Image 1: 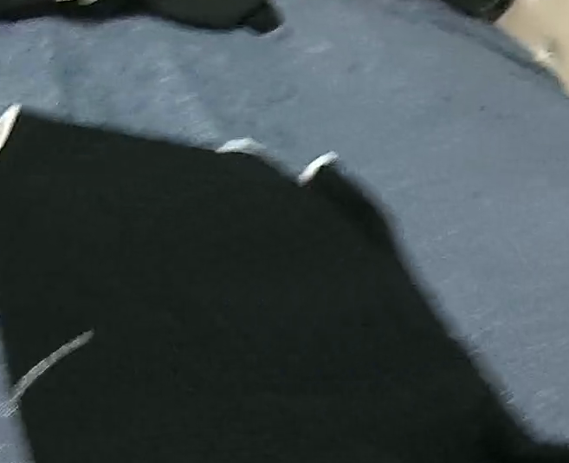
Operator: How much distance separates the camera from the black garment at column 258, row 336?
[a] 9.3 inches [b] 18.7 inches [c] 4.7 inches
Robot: [a] 9.3 inches
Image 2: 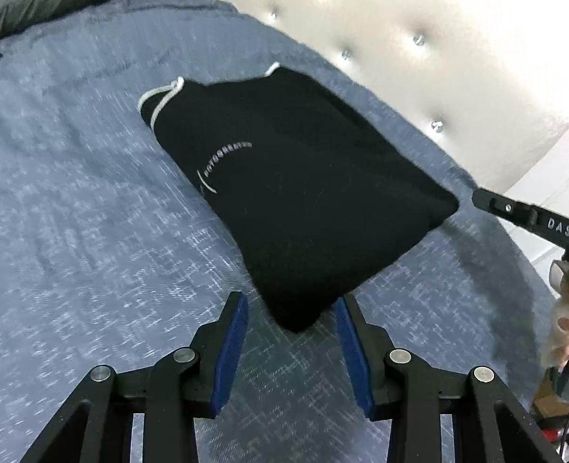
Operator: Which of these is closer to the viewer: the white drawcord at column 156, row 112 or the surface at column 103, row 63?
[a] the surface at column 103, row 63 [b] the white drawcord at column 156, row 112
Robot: [b] the white drawcord at column 156, row 112
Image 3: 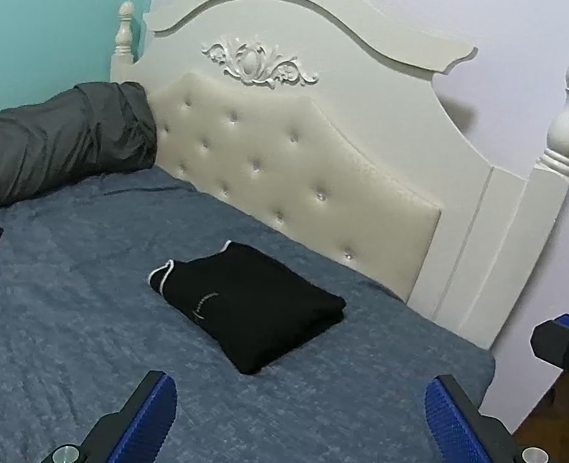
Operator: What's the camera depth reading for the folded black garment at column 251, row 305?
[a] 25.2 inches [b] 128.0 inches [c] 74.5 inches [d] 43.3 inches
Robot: [a] 25.2 inches
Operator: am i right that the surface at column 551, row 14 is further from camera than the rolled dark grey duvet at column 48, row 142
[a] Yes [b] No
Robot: [b] No
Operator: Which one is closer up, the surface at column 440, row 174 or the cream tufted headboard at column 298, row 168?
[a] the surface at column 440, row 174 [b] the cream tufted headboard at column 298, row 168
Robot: [a] the surface at column 440, row 174
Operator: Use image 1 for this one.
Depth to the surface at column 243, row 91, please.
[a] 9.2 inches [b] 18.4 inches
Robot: [b] 18.4 inches
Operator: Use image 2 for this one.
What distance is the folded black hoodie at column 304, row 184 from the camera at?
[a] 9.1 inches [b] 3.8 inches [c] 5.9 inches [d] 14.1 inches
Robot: [a] 9.1 inches
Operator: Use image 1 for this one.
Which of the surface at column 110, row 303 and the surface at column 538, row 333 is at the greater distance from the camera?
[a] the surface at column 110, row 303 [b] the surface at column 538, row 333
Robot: [b] the surface at column 538, row 333
